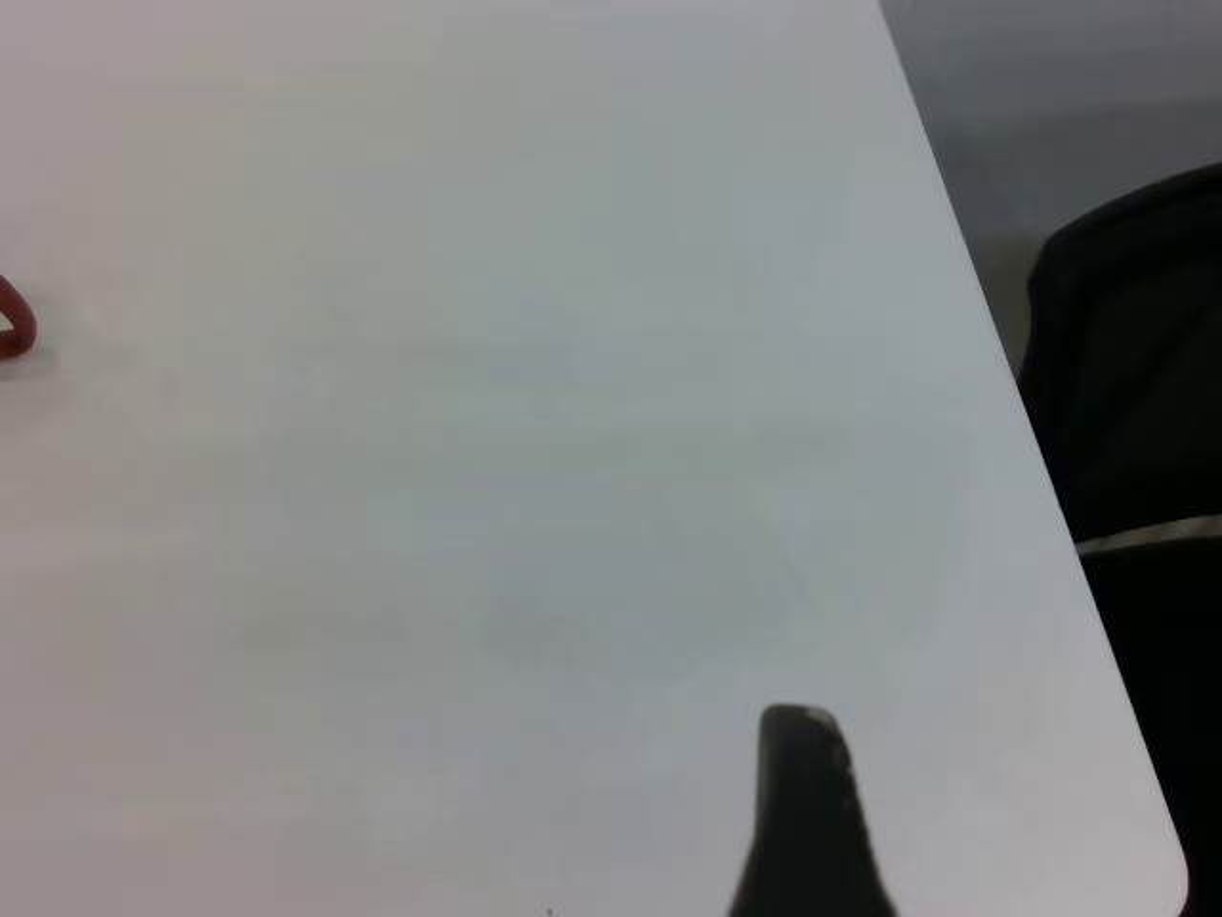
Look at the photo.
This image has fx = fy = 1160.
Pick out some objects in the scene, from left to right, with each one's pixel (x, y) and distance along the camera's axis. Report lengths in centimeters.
- black office chair: [1121, 371]; 68.2 cm
- black office chair: [1159, 606]; 70.9 cm

